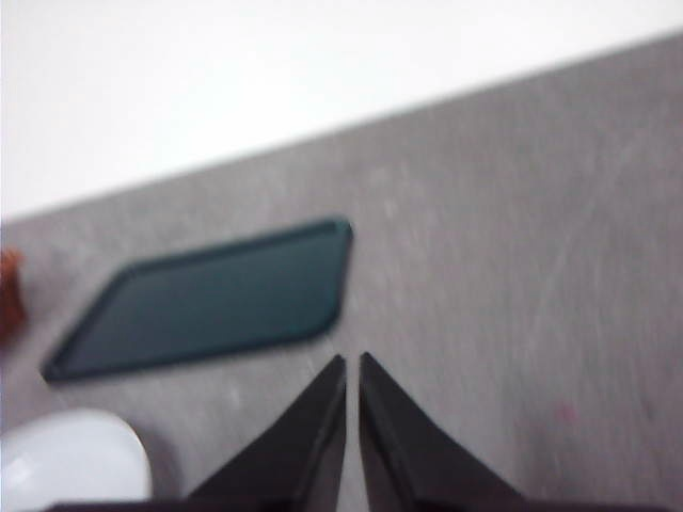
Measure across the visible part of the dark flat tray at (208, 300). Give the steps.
True size ≈ 26.5 cm
Edge pixels: (65, 338), (346, 273)
Apparent size = √((346 − 65)² + (338 − 273)²) = 288 px
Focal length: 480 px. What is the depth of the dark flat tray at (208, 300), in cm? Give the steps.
Distance = focal length × true size / apparent size = 480 × 26.5 / 288 = 44.2 cm
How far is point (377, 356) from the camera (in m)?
0.312
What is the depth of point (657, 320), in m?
0.269
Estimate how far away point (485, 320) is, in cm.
30.9
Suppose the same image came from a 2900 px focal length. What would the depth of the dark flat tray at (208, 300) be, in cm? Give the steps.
Distance = focal length × true size / apparent size = 2900 × 26.5 / 288 = 266.8 cm
